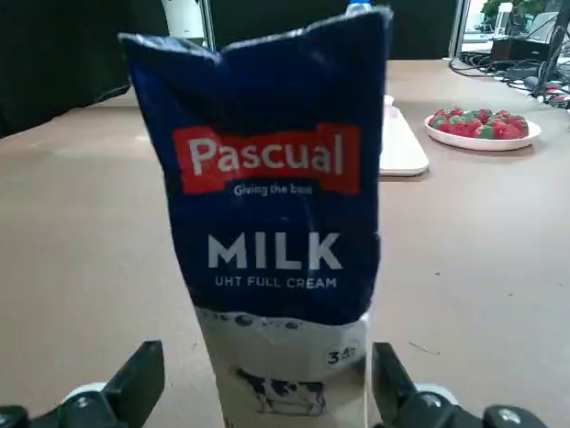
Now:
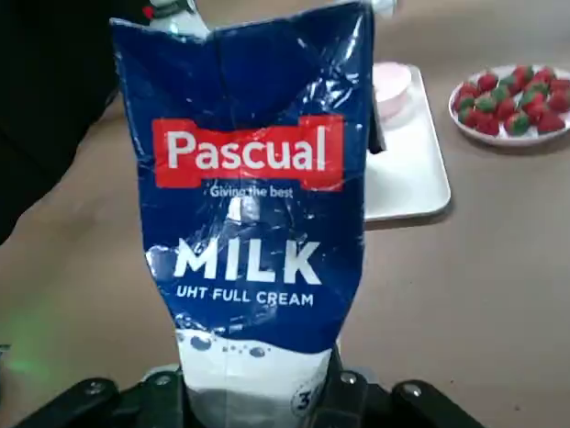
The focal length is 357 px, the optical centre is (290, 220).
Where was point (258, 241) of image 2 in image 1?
moved
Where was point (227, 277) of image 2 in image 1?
moved
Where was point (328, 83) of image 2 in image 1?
moved
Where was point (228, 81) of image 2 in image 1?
moved
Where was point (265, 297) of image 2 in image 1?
moved
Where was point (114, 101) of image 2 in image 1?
[110, 99]
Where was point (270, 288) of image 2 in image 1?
moved
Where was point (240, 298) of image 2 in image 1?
moved
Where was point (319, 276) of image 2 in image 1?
moved
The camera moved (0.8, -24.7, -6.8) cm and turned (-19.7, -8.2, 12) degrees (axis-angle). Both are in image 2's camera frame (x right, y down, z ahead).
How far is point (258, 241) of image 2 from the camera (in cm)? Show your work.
Same point in image 1: it moved, so can't triangulate
Depth ≈ 8.8 cm
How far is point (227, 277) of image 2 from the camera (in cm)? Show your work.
Same point in image 1: it moved, so can't triangulate
Depth ≈ 8.9 cm
